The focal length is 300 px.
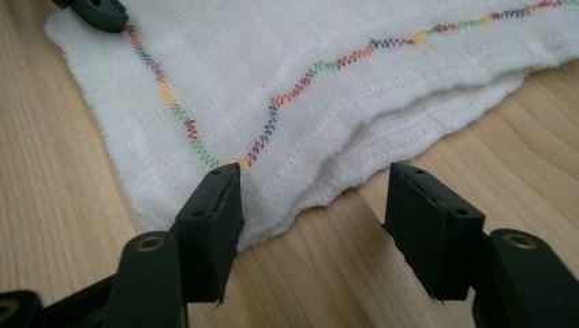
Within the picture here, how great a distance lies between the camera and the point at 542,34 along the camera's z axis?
14.4 centimetres

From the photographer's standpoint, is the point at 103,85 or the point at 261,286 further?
the point at 103,85

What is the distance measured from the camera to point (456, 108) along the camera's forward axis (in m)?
0.134

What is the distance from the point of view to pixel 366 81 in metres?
0.130

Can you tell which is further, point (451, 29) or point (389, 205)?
point (451, 29)

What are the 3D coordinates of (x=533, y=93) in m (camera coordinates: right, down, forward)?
(0.115, -0.033, 0.139)

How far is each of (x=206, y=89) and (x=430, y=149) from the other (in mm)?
100

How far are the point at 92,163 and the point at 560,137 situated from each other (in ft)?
0.652

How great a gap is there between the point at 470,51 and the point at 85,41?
18.3cm

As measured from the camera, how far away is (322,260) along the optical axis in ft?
0.347

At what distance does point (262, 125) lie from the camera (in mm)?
121

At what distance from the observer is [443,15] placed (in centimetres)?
14.4

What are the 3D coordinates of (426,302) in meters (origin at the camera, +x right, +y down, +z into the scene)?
(0.048, 0.048, 0.102)

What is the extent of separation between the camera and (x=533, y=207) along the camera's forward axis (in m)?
0.117

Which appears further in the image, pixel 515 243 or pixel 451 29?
pixel 451 29

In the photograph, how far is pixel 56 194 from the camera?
4.40 inches

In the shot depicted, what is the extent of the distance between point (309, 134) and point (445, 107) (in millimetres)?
66

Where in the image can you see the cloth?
[307,67]
